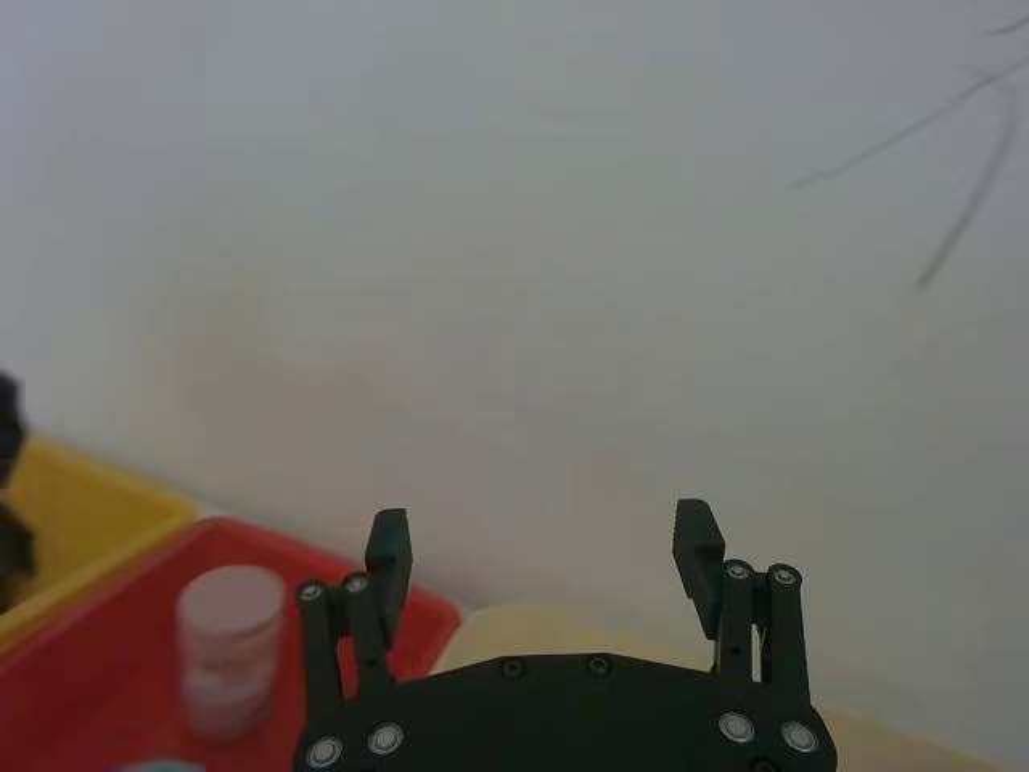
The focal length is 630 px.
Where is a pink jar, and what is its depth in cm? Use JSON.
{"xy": [230, 607], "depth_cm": 31.5}
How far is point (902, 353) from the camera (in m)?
0.331
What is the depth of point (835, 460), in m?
0.363
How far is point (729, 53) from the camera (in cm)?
31.2
